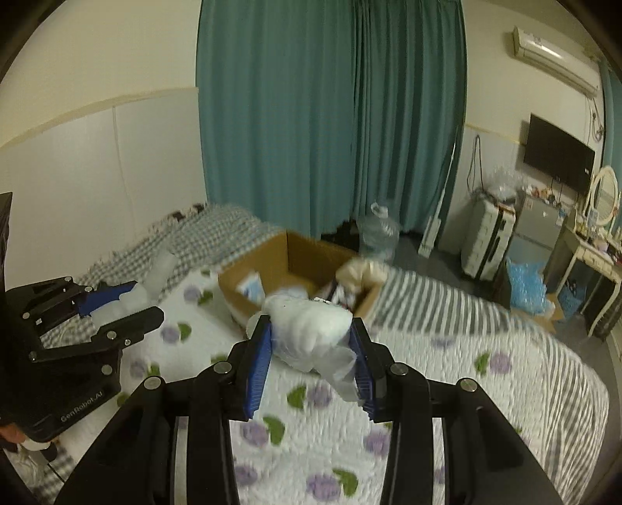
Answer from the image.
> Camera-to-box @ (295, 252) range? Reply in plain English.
Maybe 50.6 cm.
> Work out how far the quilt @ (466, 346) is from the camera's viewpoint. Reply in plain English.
33.0 cm from the camera.
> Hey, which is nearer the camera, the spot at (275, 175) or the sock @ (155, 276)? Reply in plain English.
The sock @ (155, 276), by the look of it.
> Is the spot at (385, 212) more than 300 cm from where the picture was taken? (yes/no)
no
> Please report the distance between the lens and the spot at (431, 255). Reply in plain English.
The spot at (431, 255) sits about 192.3 cm away.
